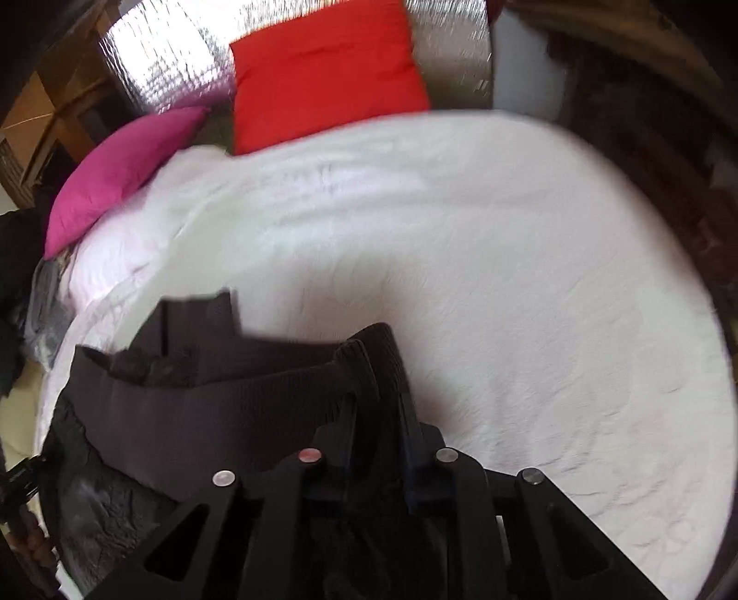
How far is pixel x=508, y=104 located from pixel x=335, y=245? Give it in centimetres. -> approx 72.0 cm
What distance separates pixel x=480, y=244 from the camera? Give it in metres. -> Looks like 0.198 m.
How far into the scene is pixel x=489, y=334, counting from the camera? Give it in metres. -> Looks like 0.162 m.
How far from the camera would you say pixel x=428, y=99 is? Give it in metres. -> It's roughly 0.399 m from the lens.
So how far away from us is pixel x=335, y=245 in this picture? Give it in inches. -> It's roughly 8.9 in from the lens.
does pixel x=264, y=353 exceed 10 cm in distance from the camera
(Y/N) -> Y.
